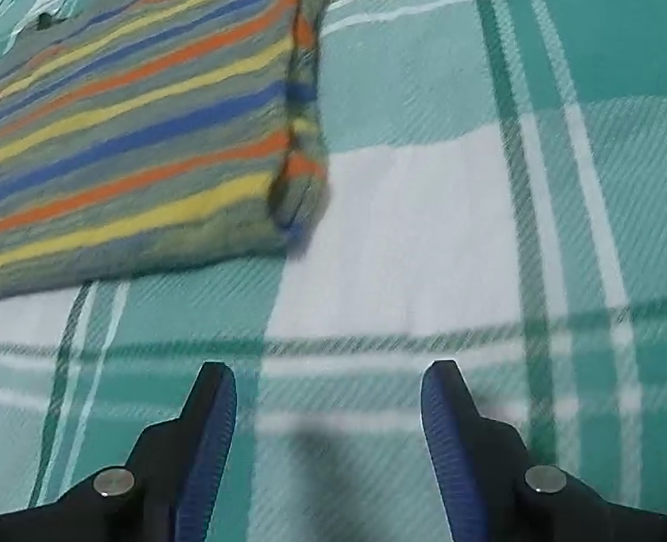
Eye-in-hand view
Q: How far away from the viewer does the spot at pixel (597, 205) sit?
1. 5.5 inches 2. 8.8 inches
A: 1. 5.5 inches
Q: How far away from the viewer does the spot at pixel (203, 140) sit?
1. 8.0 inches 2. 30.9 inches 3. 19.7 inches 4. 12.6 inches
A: 1. 8.0 inches
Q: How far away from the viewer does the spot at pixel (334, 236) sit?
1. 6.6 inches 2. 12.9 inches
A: 1. 6.6 inches
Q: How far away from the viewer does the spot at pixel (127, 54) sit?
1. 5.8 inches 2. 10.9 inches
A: 2. 10.9 inches
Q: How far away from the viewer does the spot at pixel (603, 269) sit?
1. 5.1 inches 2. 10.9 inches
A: 1. 5.1 inches
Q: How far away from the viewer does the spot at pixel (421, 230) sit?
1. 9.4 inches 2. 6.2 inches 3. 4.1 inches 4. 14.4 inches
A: 2. 6.2 inches
